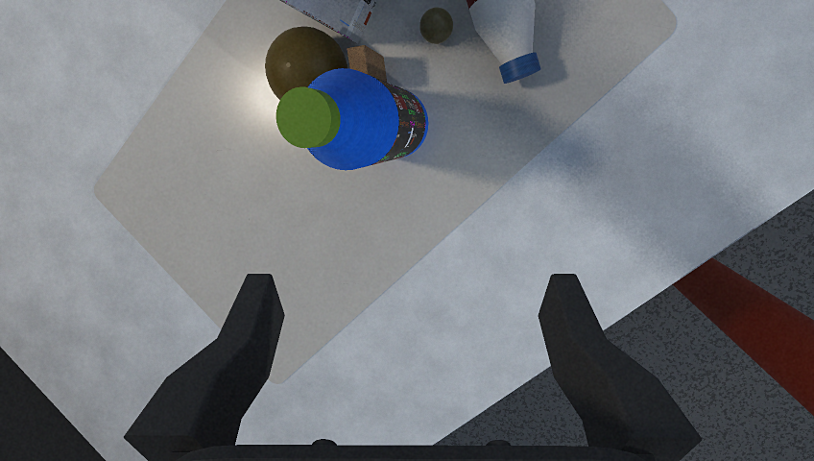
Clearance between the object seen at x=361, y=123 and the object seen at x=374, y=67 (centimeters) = 0.6
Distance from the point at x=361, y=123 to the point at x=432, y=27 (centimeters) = 15.3
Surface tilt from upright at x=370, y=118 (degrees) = 25
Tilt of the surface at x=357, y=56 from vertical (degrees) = 90
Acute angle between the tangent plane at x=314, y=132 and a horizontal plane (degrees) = 0
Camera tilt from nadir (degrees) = 18
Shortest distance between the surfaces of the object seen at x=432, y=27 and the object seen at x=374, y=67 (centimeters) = 3.9
